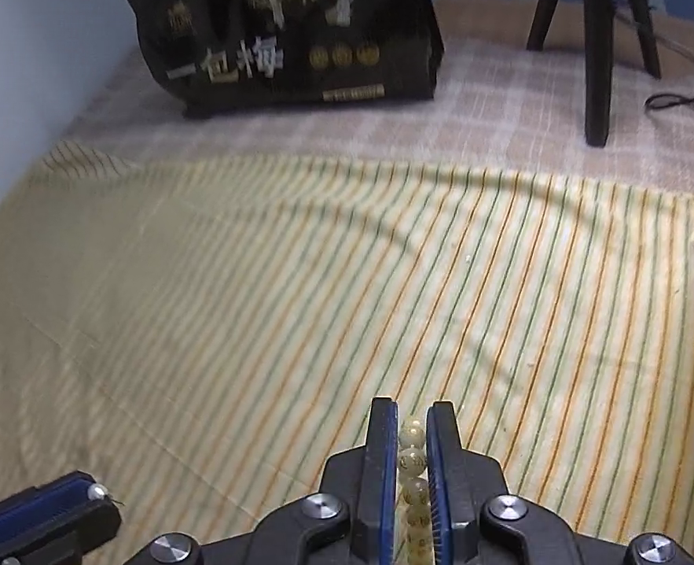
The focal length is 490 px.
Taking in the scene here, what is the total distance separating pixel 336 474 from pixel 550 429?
0.128 m

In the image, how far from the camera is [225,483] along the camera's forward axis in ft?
0.687

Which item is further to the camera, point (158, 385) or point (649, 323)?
point (158, 385)

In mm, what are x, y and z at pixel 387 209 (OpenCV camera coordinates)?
(22, -41, 271)

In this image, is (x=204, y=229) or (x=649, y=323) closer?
(x=649, y=323)

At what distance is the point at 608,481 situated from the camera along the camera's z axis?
0.162 metres

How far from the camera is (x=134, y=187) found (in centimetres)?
35.6

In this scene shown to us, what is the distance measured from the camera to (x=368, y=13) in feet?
0.948

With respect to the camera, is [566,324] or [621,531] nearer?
[621,531]

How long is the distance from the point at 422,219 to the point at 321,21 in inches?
6.53

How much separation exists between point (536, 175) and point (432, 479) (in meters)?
0.207

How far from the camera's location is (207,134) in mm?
380

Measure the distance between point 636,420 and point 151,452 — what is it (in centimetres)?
23.4

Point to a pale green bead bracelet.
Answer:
[413,485]

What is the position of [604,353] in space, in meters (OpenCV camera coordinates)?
(0.115, 0.032, 0.194)

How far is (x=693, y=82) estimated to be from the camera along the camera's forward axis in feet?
0.929

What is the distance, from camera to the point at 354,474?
0.091 m

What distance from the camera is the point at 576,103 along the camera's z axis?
29.7 centimetres
